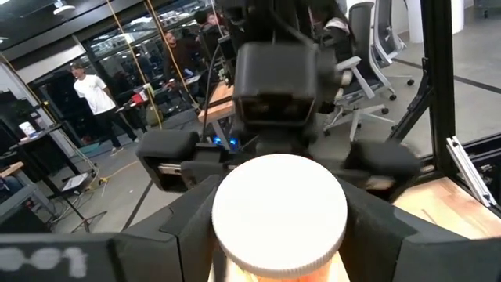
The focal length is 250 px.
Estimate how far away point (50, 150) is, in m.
3.943
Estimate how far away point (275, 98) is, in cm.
14.2
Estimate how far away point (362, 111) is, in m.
2.733
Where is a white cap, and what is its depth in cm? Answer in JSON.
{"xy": [279, 205], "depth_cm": 8.3}
